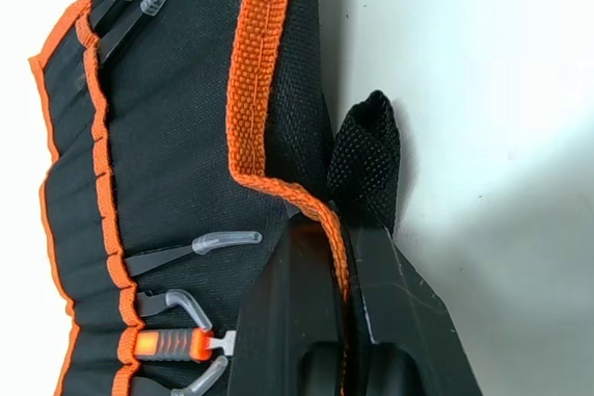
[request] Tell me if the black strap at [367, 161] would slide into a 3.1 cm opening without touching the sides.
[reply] Yes.
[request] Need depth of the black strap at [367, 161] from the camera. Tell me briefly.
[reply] 9 cm from the camera.
